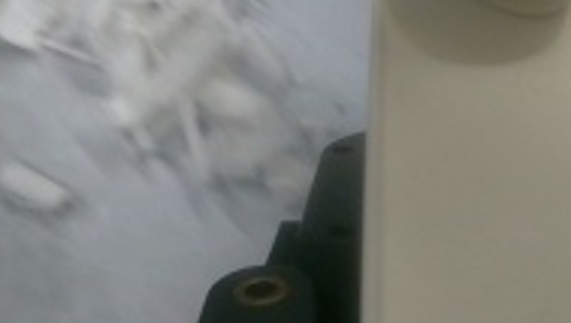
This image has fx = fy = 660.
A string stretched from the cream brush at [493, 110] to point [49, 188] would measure 13 cm.
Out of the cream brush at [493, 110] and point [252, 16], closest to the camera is the cream brush at [493, 110].
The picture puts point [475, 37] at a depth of 10 cm.
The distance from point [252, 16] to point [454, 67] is 13 cm.
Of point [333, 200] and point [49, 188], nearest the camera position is point [333, 200].
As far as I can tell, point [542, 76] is 9 cm from the camera.
